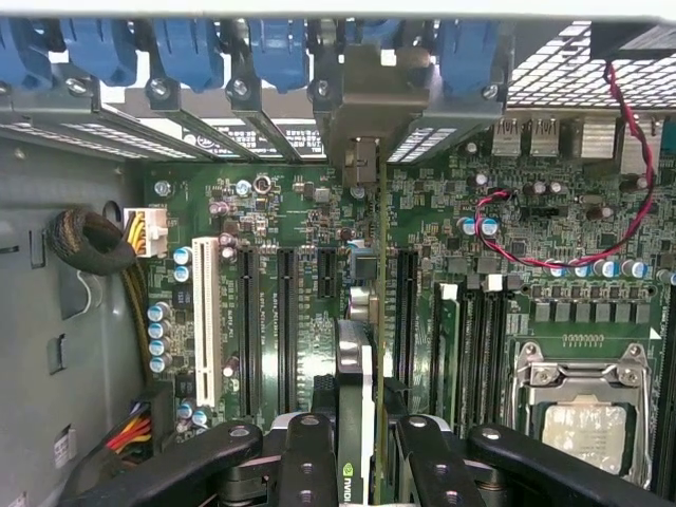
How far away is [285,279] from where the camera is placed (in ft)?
0.709

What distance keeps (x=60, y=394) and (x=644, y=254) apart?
0.281 meters

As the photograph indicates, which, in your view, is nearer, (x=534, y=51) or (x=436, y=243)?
(x=534, y=51)

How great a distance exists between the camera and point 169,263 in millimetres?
217

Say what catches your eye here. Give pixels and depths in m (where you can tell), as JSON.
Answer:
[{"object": "green motherboard", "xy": [286, 222], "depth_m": 0.215}, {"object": "red-and-black wire", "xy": [607, 254]}, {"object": "gpu", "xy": [358, 364]}, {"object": "CPU socket", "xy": [576, 424], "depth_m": 0.218}]

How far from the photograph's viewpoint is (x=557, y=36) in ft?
0.331

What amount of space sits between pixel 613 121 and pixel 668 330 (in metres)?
0.119

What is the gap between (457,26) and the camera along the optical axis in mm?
85

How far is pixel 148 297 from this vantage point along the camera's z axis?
0.219 m

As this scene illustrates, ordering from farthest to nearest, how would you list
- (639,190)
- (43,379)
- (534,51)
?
(639,190) > (43,379) > (534,51)

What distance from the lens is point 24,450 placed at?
0.482ft

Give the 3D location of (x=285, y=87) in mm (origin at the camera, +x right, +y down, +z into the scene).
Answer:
(-12, -40, 98)

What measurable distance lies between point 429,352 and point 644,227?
12.8 centimetres

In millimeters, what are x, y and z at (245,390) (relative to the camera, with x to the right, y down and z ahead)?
(-49, 71, 222)

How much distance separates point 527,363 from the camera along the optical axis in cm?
22.0

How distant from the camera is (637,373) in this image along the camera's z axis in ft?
0.710

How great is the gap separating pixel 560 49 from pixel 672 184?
152 millimetres

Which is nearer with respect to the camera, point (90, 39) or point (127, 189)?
point (90, 39)
